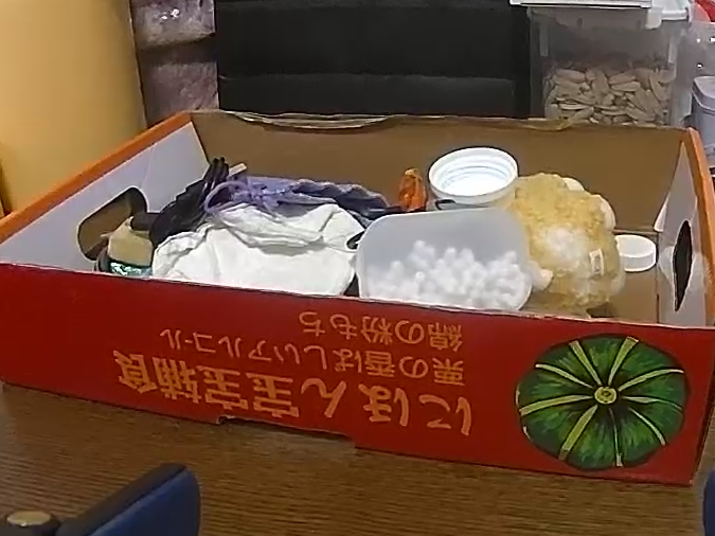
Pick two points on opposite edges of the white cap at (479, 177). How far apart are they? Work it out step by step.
Actual span ≈ 4.2 cm
Edges: (428, 177), (517, 177)
Span in the image = 517 − 428 = 89 px
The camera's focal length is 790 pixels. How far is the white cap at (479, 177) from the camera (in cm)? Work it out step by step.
Depth = focal length × actual span / span in the image = 790 × 4.2 / 89 = 37.3 cm
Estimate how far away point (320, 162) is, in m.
0.506
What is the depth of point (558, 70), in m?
0.585
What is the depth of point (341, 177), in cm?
50.8
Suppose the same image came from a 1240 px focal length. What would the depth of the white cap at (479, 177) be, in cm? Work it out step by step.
Depth = focal length × actual span / span in the image = 1240 × 4.2 / 89 = 58.5 cm
